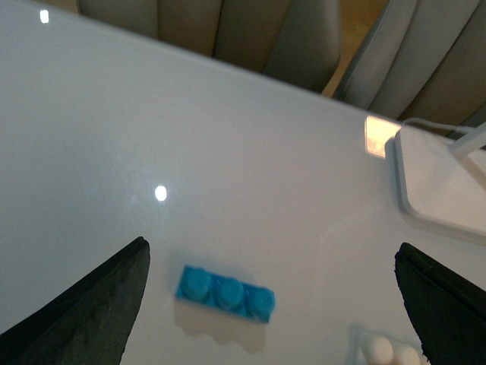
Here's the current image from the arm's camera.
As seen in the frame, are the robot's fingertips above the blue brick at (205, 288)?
yes
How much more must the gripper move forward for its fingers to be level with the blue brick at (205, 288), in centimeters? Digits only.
14.9
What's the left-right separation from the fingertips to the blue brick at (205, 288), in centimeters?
4.8 to the left
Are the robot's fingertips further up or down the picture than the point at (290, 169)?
down
